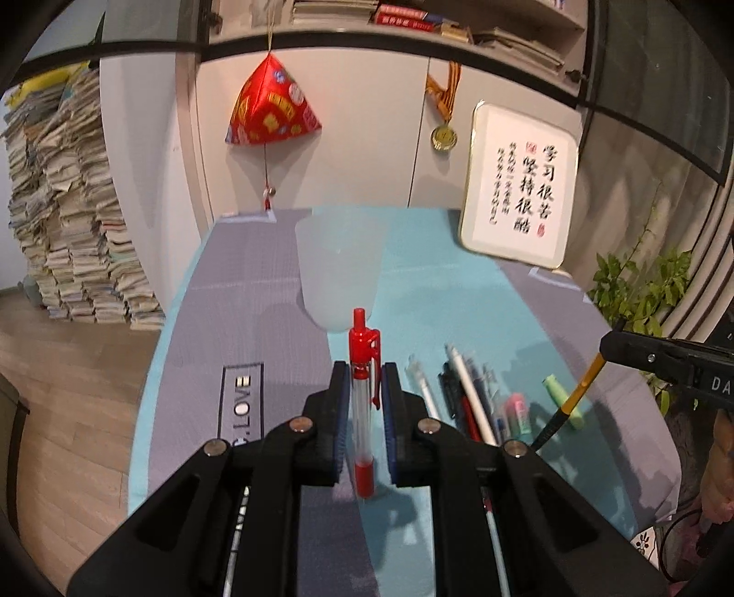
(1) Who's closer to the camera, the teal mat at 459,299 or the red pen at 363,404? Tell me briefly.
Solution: Pretty sure it's the red pen.
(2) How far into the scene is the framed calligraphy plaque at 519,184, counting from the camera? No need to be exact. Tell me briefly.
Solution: Around 36cm.
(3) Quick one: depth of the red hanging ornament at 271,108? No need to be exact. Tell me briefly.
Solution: About 38cm.
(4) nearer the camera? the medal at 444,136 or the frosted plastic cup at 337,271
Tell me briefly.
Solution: The nearer one is the frosted plastic cup.
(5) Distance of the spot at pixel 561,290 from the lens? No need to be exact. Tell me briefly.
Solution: Estimated at 36cm.
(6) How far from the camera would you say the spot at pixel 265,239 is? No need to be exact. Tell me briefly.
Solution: Its depth is about 38cm.
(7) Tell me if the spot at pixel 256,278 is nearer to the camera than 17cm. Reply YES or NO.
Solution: NO.
